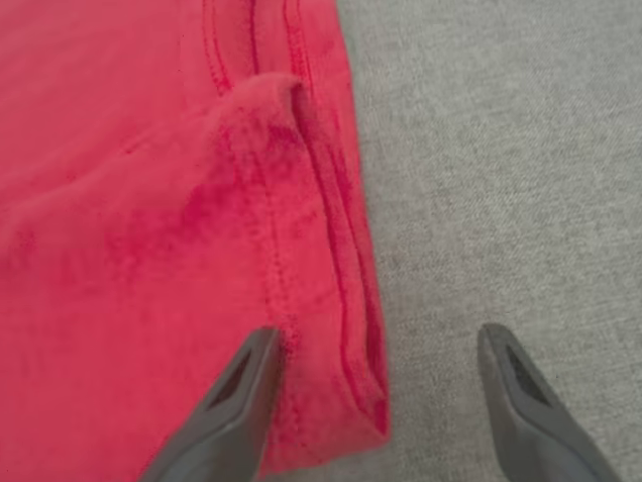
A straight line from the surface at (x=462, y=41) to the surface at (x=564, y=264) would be 80 mm long.
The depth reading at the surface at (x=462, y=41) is 159 mm.
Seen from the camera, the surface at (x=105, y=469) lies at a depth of 118 mm.
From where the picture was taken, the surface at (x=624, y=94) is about 136 mm away.
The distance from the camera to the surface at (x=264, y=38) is 175 mm.
